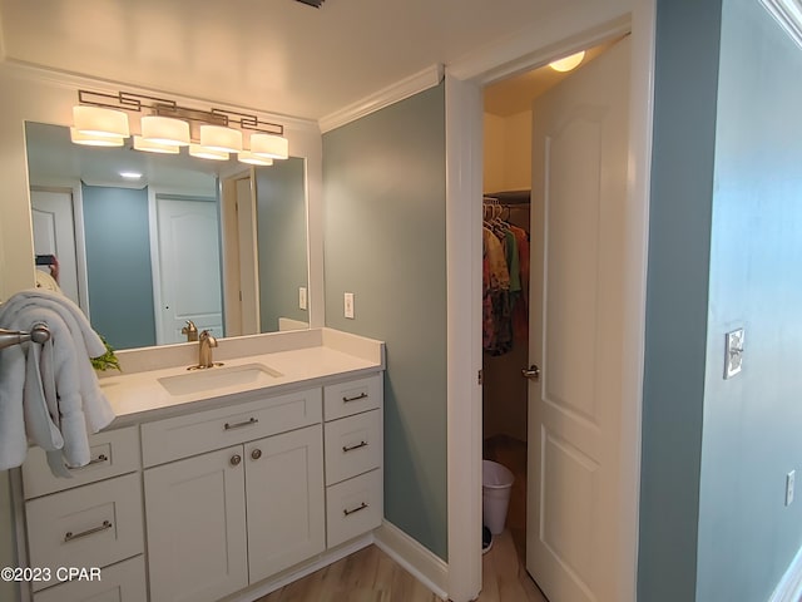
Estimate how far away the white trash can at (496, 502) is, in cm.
226.8
